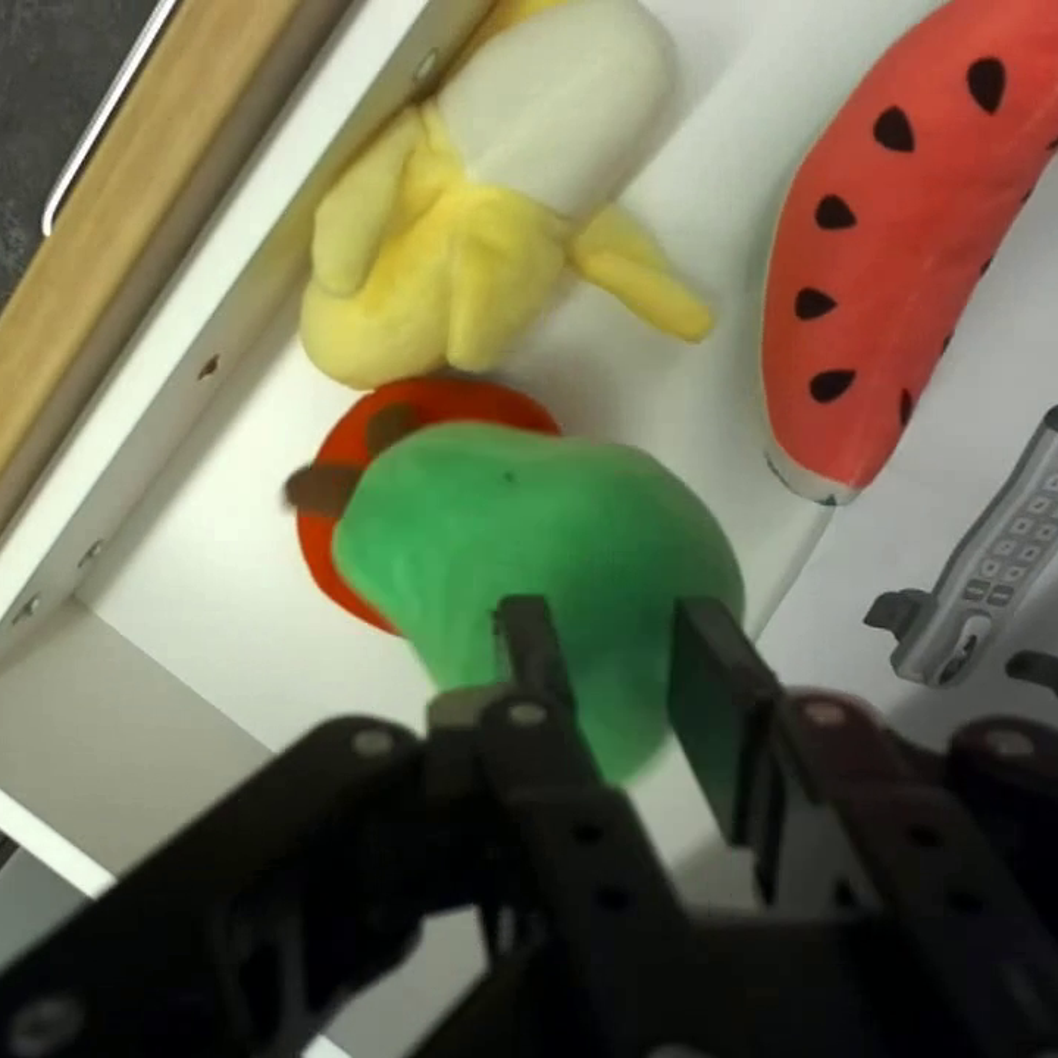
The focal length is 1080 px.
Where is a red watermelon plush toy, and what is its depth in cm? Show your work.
Location: (910, 250)
Opposite edges: (806, 153), (991, 262)
Size in pixels = √((991 − 806)² + (262 − 153)²) = 215 px
True size ≈ 5.2 cm
Depth = focal length × true size / size in pixels = 1080 × 5.2 / 215 = 26.1 cm
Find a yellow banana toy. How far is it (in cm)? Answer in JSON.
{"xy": [476, 221], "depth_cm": 27.2}
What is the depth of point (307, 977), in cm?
11.0
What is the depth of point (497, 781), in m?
0.11
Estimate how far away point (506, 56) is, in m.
0.26
